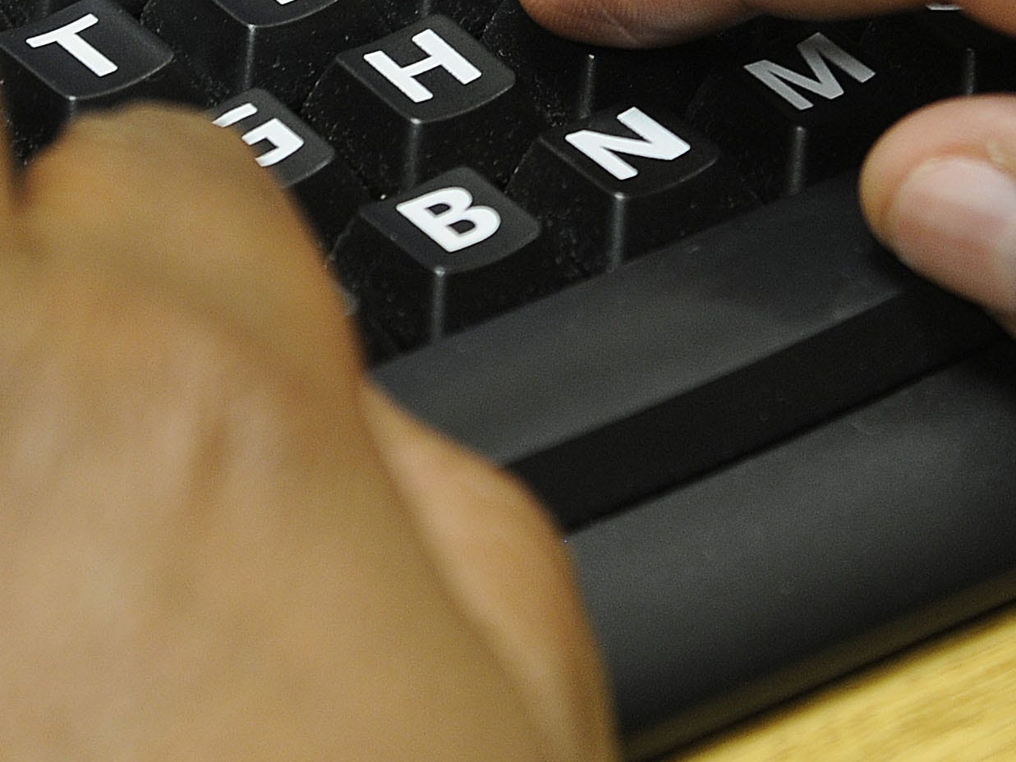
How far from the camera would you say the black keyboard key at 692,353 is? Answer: 414 millimetres
